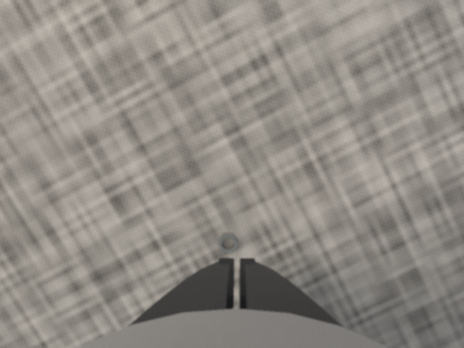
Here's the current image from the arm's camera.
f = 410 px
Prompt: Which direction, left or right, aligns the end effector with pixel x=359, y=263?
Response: right

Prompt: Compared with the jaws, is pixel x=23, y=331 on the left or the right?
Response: left

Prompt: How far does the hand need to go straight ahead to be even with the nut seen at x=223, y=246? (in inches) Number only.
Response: 2.4

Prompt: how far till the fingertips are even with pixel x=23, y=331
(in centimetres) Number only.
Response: 6.4

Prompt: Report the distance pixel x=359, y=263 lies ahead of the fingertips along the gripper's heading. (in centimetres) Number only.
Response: 6.4

